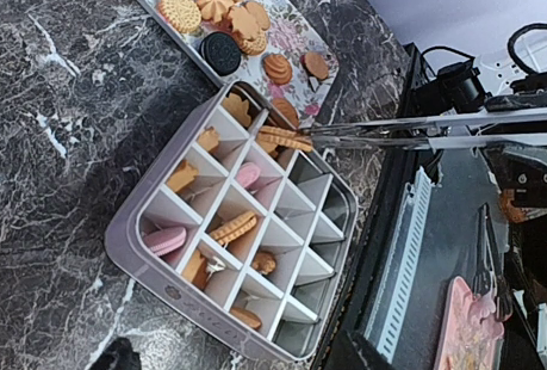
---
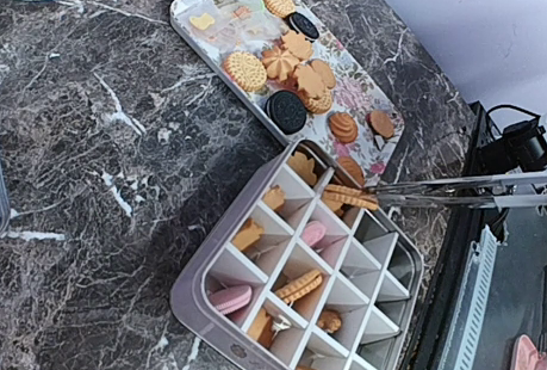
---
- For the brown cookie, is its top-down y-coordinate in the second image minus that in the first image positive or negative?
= positive
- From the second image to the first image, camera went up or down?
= down
